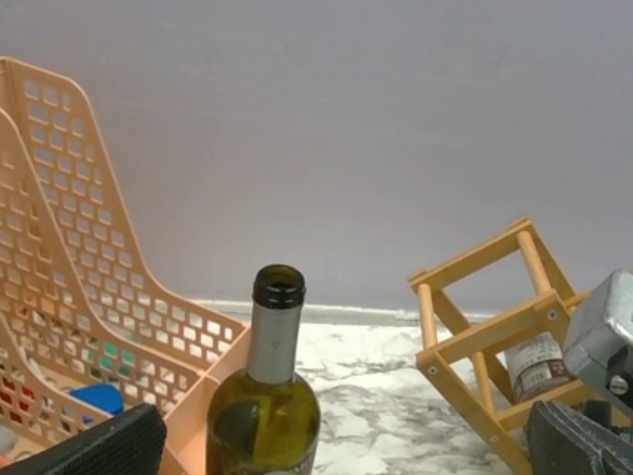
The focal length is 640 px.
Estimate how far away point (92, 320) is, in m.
0.58
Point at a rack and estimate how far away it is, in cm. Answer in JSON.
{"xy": [490, 332], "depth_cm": 50.9}
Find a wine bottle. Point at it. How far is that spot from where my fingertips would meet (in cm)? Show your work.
Where the fingertips would meet: at (344, 416), depth ≈ 14.9 cm
Wine bottle: at (261, 416), depth ≈ 38.8 cm
Forward = object depth - fingertip depth = 38.8 - 14.9 = 23.9 cm
Right of the fingertips ≈ -6.2 cm
Down from the fingertips ≈ 3.1 cm
Total distance = sqrt(forward^2 + right^2 + down^2) = sqrt(23.9^2 + (-6.2)^2 + 3.1^2) = 24.9 cm
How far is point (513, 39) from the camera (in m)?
0.64
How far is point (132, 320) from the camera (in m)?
0.68
